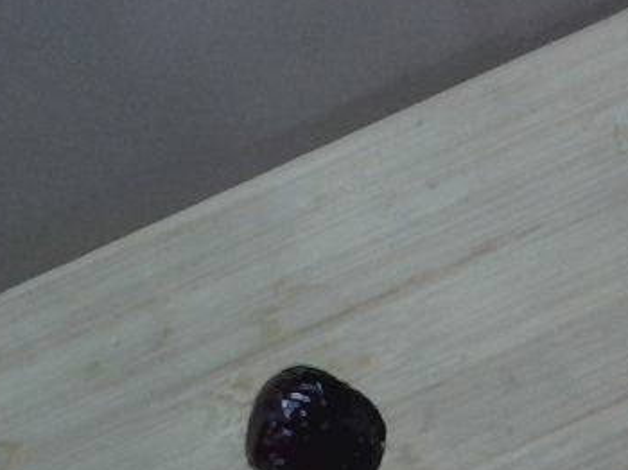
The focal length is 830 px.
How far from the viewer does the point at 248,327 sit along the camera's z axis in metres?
0.206

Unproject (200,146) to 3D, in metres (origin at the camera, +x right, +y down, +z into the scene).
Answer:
(-0.030, -0.024, 0.218)

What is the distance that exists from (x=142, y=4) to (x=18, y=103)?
4.2cm

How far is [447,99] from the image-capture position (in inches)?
8.16

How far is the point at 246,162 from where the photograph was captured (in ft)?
0.719

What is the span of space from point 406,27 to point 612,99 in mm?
54

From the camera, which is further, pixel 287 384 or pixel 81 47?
pixel 81 47

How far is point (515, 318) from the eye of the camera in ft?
0.697

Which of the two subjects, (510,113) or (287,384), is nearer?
(287,384)

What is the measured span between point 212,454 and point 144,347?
0.031m

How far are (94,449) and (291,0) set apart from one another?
0.125 metres

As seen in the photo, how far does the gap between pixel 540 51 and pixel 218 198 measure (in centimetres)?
8.9

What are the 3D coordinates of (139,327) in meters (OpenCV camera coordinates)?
(-0.043, 0.023, 0.204)

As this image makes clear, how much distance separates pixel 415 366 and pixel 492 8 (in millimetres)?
96

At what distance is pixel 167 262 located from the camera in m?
0.204

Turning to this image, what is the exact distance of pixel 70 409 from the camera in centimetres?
20.3

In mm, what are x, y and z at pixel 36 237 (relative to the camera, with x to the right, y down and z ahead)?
(-74, 1, 216)

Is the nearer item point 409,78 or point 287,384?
point 287,384

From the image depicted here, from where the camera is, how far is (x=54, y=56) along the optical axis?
0.697 feet

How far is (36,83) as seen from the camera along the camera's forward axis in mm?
213

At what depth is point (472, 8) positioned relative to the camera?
0.727ft
